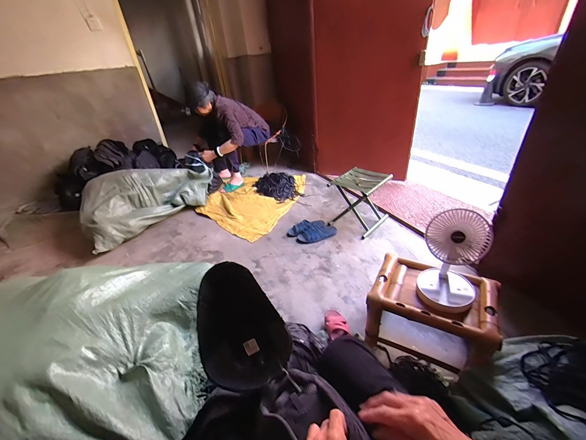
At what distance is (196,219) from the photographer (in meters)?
1.92

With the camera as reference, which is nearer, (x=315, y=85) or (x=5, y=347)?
(x=5, y=347)

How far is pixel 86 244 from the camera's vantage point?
1671mm

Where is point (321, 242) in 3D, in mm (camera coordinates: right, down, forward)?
(170, 135, 1523)

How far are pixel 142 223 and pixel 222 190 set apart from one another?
717 millimetres

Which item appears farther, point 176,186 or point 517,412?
point 176,186

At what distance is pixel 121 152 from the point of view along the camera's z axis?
234.5 centimetres

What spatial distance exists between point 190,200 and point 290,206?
0.76m

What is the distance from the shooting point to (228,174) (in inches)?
99.91

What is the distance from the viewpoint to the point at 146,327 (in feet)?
2.69

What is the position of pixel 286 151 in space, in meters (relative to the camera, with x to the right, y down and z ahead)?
(-0.063, -0.651, 2.451)

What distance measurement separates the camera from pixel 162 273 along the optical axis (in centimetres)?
98.2

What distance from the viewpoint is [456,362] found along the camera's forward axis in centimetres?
91.7

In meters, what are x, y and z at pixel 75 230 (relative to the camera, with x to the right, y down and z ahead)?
(-1.520, 0.070, 1.799)

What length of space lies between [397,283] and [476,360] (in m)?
0.29

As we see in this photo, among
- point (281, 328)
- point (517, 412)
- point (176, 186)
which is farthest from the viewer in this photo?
point (176, 186)

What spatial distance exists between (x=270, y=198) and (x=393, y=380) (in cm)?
170.6

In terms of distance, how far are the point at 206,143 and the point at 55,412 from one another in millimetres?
2112

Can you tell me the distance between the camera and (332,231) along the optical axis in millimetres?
1581

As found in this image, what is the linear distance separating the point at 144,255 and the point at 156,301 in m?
0.86

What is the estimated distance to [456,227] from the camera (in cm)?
73.2

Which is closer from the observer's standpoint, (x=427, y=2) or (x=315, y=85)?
(x=427, y=2)

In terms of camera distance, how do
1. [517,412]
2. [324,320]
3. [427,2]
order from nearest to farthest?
[517,412]
[324,320]
[427,2]
